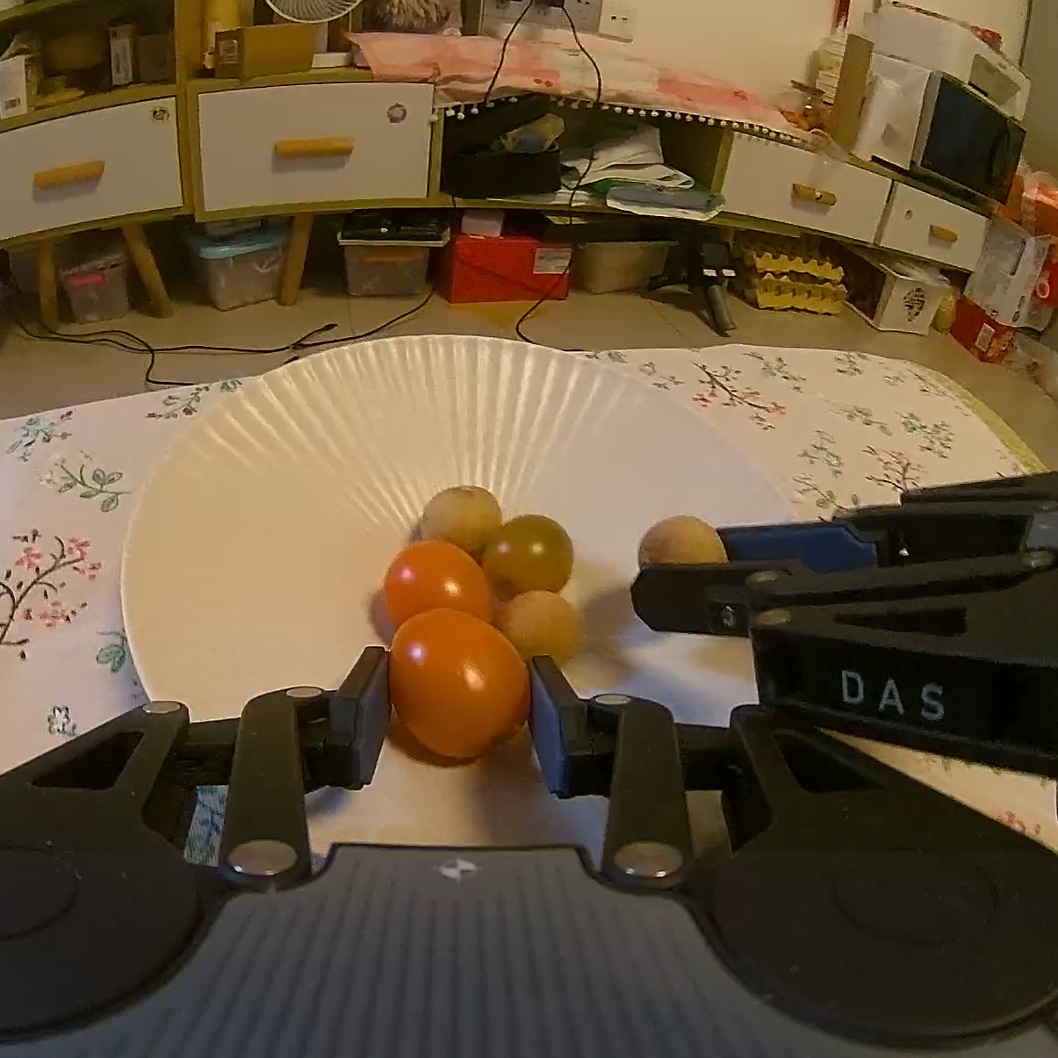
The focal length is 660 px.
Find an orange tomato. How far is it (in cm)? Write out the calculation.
Position in the image: (460, 683)
Opposite edges: (458, 611), (461, 762)
Span in pixels = √((461 - 458)² + (762 - 611)²) = 151 px
Actual span ≈ 3.5 cm
Distance from the camera = focal length · actual span / span in pixels = 660 · 3.5 / 151 = 15.3 cm
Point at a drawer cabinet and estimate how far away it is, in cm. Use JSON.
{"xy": [197, 154], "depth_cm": 82.8}
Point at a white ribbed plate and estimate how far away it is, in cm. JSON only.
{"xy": [267, 514], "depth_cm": 20.4}
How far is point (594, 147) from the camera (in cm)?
101.0
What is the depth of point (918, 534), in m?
0.141
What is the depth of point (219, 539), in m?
0.187
